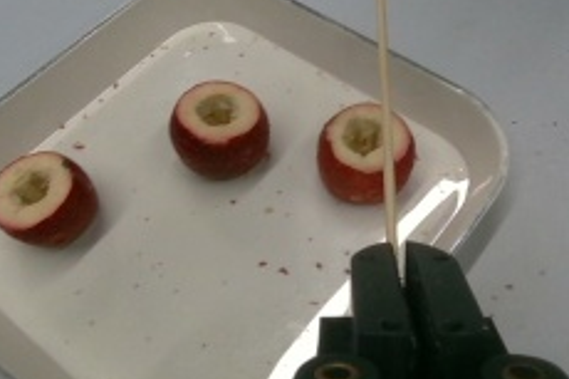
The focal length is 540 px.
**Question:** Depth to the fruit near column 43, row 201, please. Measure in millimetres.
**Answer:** ~156 millimetres

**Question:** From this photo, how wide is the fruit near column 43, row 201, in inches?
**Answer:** ~1.2 inches

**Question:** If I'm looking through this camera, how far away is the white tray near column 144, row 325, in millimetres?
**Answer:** ~158 millimetres

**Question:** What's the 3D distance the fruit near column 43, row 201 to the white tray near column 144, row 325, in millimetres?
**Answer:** ~47 millimetres

